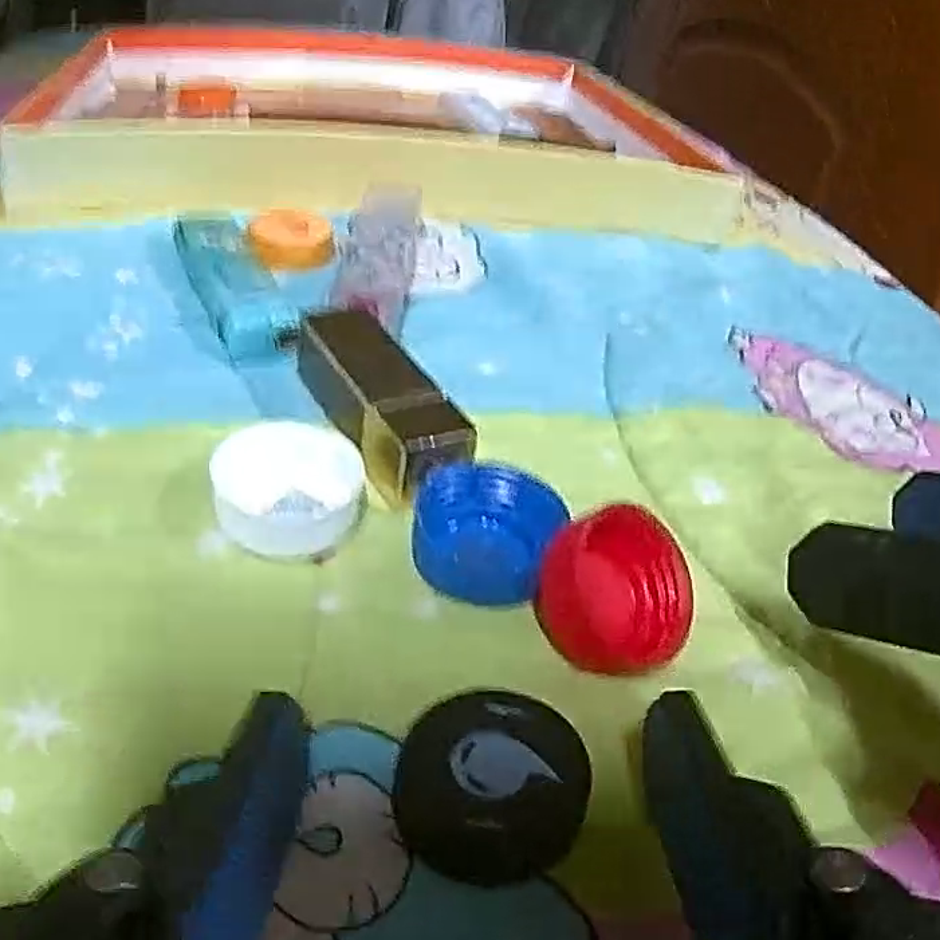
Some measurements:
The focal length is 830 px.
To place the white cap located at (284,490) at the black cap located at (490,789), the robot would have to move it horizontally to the right in the image.
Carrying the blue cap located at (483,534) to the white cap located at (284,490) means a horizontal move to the left in the frame.
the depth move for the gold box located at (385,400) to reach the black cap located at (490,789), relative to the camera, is closer
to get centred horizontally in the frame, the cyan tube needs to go right.
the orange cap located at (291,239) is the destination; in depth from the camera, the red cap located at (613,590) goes farther
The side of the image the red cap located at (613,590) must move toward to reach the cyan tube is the left.
